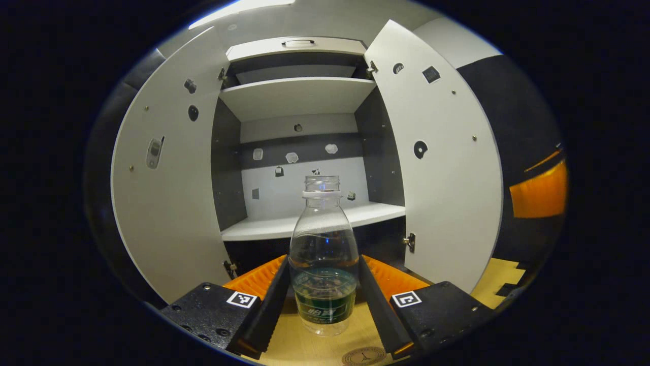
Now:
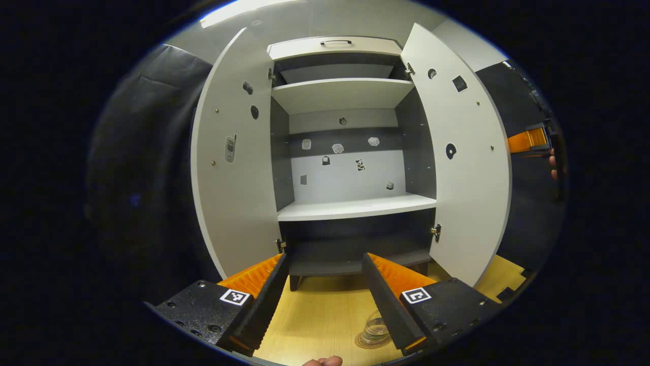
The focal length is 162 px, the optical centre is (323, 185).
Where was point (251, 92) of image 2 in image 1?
[193, 90]
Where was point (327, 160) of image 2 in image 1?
[280, 171]
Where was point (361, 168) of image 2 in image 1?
[318, 178]
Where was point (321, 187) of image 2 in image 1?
[274, 201]
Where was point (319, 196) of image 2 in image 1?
[273, 211]
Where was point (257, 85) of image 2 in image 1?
[204, 86]
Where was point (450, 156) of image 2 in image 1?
[419, 156]
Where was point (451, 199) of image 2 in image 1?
[423, 203]
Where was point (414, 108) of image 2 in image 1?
[375, 110]
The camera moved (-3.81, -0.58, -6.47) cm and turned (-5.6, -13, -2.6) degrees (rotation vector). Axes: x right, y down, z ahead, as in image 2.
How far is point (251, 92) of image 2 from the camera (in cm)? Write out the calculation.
In image 1: (193, 90)
Lens distortion: too large to triangulate
Depth ≈ 28.5 cm
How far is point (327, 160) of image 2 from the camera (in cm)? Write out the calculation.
In image 1: (280, 171)
Lens distortion: small
Without the rotation = (280, 171) rotated by (5.6, 13, 2.6) degrees = (318, 154)
Shift in x = 318 − 327 = -9 px, too small to triangulate
Depth ≈ 66.2 cm
